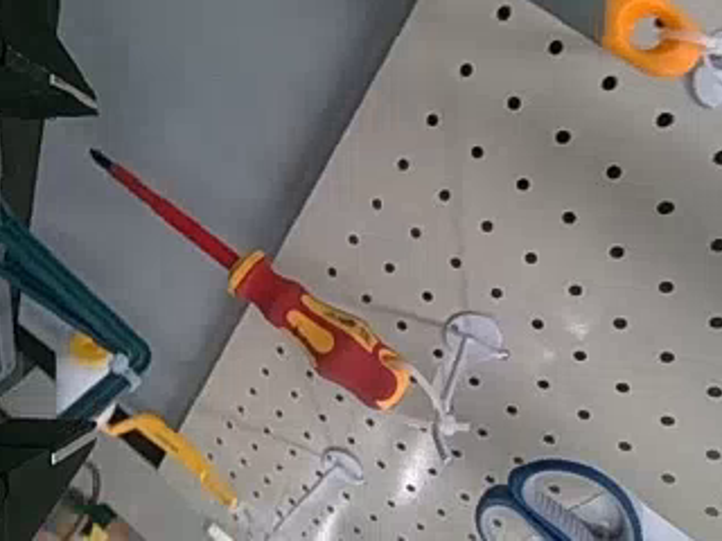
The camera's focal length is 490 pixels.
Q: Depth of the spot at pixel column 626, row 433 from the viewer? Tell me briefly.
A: It's roughly 293 mm from the lens.
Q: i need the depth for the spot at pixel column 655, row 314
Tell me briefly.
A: I'd say 261 mm.
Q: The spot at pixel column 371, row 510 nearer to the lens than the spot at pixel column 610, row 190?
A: no
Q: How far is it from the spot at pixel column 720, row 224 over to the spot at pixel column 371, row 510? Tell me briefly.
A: Best guess: 320 mm.
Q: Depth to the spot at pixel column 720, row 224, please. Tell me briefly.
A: 236 mm or so.
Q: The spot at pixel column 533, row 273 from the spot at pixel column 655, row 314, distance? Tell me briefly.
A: That's roughly 61 mm.
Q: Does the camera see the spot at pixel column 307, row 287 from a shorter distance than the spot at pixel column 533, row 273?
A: no
